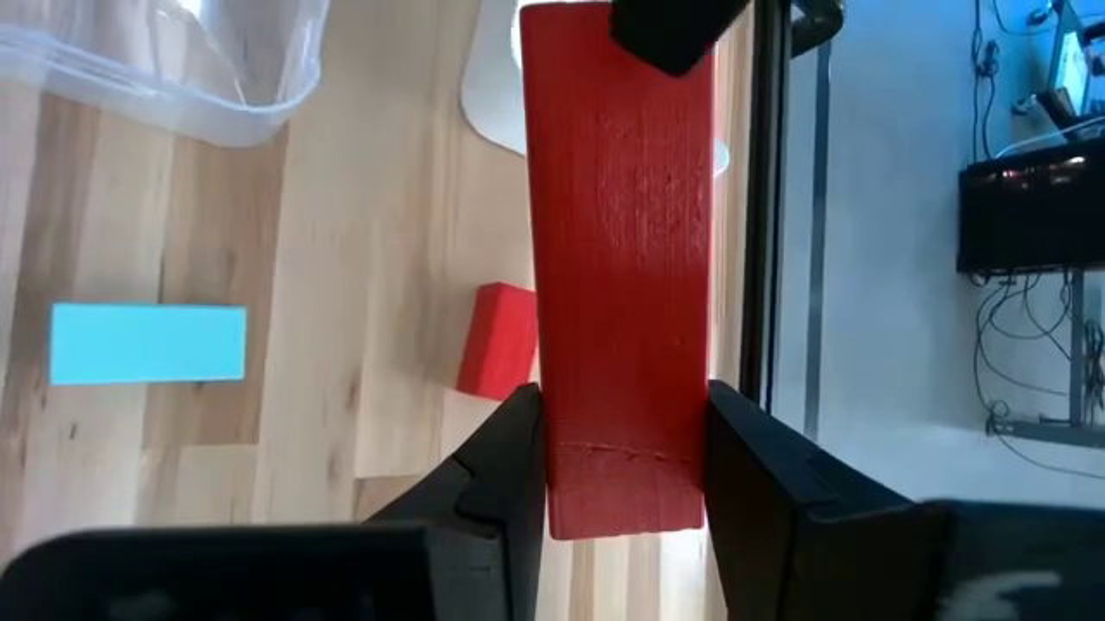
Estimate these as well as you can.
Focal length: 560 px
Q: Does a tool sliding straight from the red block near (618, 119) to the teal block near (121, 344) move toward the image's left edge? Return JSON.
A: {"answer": "yes"}
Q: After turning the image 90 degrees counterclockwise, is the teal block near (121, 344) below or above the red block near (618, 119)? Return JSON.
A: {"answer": "below"}
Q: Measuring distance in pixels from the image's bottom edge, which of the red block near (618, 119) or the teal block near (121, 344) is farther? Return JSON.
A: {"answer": "the red block"}
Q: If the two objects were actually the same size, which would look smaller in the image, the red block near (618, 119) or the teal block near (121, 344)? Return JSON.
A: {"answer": "the teal block"}
